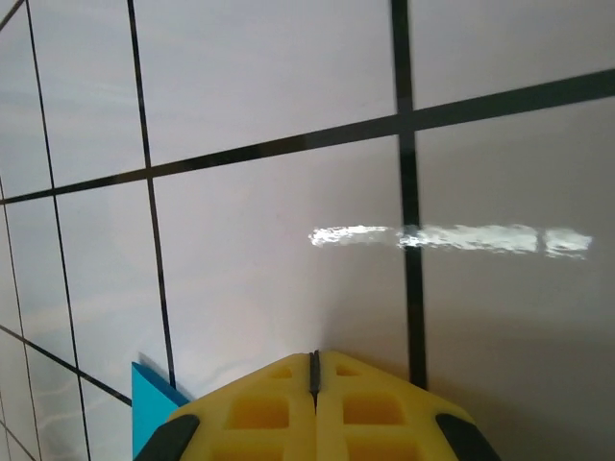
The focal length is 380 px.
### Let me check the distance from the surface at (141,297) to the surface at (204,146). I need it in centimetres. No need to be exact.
7

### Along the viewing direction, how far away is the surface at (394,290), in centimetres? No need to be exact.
8

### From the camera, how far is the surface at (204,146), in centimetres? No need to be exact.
12

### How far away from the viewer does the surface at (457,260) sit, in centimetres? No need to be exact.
7

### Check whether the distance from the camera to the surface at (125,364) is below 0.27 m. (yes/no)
yes

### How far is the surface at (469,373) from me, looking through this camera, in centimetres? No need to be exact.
7

